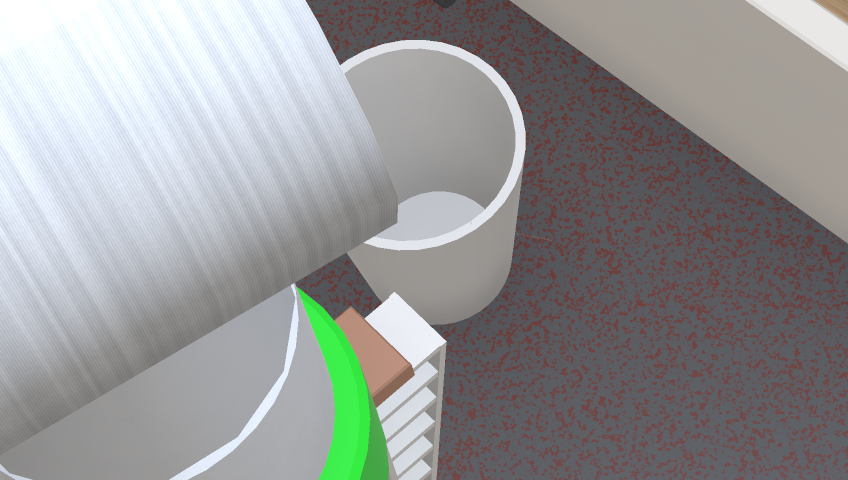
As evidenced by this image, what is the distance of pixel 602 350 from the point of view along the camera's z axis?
95.2cm

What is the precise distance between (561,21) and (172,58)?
52.3 cm

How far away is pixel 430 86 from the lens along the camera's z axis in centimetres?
91.8

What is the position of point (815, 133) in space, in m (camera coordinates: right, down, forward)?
(0.118, -0.032, 0.891)

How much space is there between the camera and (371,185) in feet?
1.575

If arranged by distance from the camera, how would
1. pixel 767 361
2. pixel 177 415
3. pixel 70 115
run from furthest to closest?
pixel 767 361
pixel 177 415
pixel 70 115

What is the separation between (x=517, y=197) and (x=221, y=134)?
0.444m

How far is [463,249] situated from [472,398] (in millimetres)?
79

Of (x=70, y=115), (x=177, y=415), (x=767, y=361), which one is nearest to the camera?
(x=70, y=115)

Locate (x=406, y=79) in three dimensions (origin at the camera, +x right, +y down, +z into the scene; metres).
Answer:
(-0.005, -0.050, 0.915)

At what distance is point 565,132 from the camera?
98.3cm

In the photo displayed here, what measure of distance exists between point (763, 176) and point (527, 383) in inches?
3.97

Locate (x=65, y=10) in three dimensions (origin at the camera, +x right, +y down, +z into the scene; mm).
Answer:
(-55, -35, 456)

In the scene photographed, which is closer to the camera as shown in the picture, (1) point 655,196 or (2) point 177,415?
(2) point 177,415

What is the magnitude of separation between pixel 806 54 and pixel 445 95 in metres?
0.126

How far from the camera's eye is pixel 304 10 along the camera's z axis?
460mm

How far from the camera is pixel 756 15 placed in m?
0.852

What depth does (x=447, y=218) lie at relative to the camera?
38.22 inches

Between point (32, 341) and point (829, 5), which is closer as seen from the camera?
point (32, 341)

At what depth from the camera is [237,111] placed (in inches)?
18.14

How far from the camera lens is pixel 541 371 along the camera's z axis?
3.123ft
